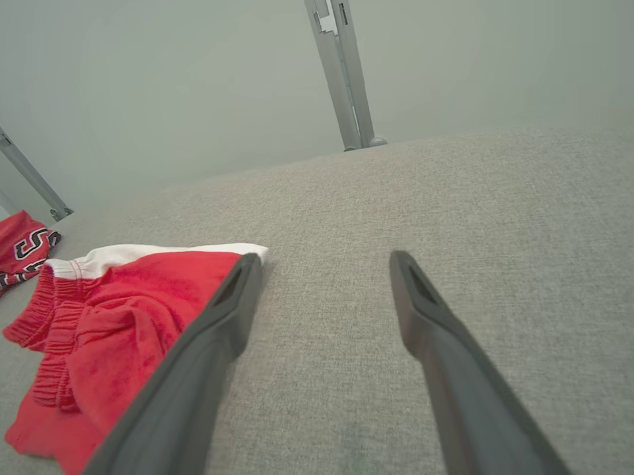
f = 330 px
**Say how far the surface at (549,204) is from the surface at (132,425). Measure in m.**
0.265 m

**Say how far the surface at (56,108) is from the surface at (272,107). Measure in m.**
0.594 m

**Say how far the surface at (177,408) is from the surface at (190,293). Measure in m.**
0.163 m

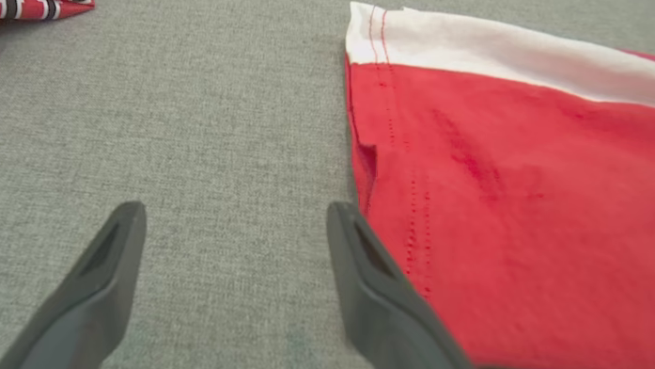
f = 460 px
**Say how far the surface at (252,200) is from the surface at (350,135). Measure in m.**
0.052 m

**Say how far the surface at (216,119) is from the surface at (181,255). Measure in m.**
0.064 m

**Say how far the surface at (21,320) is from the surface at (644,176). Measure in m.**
0.215 m

